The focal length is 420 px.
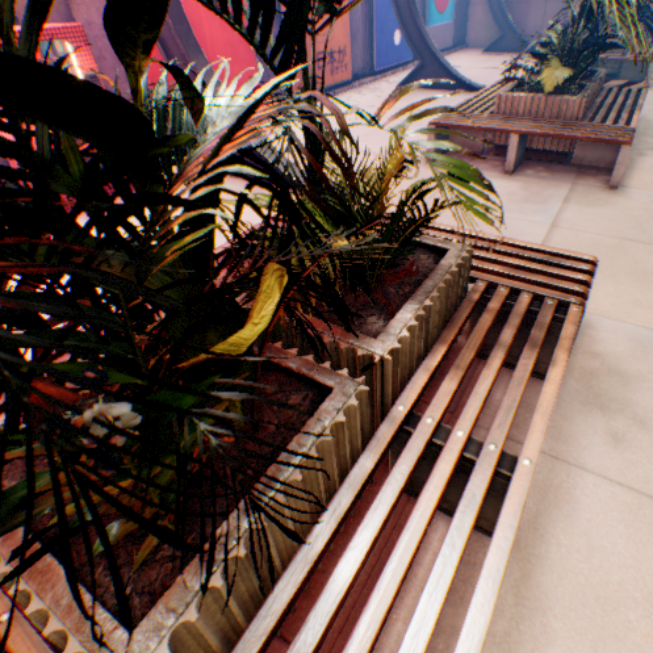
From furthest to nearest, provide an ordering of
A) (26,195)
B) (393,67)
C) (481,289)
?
(393,67) > (481,289) > (26,195)

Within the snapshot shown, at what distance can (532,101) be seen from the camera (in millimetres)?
5613

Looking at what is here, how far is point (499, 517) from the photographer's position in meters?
1.57

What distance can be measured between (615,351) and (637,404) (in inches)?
19.5

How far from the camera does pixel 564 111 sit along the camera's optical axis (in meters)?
5.44

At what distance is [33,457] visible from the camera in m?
0.74

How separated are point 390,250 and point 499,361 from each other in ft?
2.70

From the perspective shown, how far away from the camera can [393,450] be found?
2.16 meters

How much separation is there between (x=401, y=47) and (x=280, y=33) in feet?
43.9

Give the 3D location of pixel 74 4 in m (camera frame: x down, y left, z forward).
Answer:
(-4.44, 3.44, 5.78)

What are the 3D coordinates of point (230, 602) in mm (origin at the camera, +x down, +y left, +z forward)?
(819, 278, 1331)

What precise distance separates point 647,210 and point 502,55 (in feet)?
44.9

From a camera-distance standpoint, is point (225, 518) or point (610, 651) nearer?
point (225, 518)

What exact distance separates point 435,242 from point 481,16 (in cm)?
1882

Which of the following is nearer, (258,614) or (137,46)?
(137,46)

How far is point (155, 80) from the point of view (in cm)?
686

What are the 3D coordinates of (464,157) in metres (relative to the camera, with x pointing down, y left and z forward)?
(-2.72, -2.23, 6.44)

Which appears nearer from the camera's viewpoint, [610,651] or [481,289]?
[610,651]

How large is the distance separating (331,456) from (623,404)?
2127 millimetres

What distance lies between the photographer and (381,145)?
7208 millimetres

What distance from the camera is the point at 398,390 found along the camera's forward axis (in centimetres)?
212

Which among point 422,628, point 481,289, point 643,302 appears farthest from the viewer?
point 643,302

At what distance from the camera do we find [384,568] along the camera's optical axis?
4.89 feet
